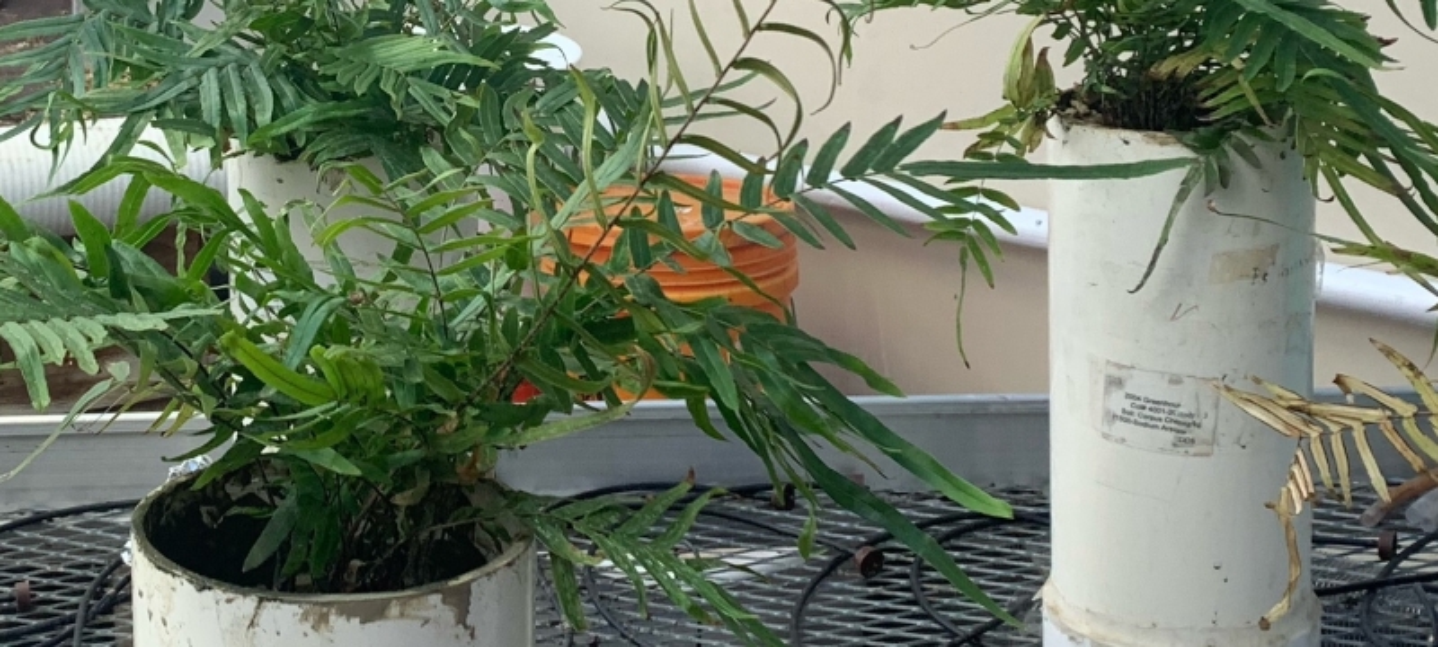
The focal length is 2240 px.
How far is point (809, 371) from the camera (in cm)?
126.4
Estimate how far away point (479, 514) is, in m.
1.28
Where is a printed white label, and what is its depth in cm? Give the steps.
Position in the image: (1160, 410)
Edges: (1104, 394), (1217, 428)
Size in pixels = √((1217 − 1104)² + (428 − 394)²) = 118 px
Actual size ≈ 8.3 cm
Depth = focal length × actual size / size in pixels = 2240 × 8.3 / 118 = 157.6 cm
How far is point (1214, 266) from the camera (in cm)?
152.6
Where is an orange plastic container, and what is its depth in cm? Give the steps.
Position in the image: (696, 270)
Edges: (567, 225), (797, 272)
Size in pixels = √((797 − 567)² + (272 − 225)²) = 235 px
Actual size ≈ 28.7 cm
Depth = focal length × actual size / size in pixels = 2240 × 28.7 / 235 = 273.6 cm
